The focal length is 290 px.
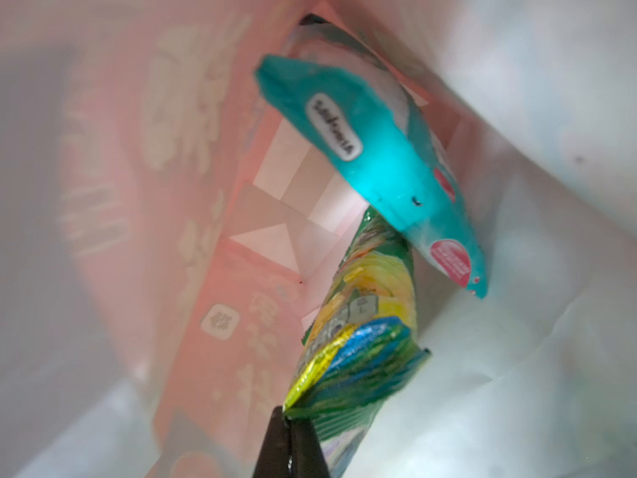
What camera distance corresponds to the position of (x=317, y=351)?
84 mm

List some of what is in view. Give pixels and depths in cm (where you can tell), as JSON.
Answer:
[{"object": "green-yellow packet", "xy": [365, 336], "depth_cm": 8.2}, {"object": "teal packet", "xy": [365, 160]}]

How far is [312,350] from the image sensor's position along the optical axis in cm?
9.0

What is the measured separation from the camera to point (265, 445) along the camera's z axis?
0.233ft

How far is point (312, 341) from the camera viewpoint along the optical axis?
0.320 feet

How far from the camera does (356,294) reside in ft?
0.326

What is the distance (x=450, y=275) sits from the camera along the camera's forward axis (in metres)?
0.144

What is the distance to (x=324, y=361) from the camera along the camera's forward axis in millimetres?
82
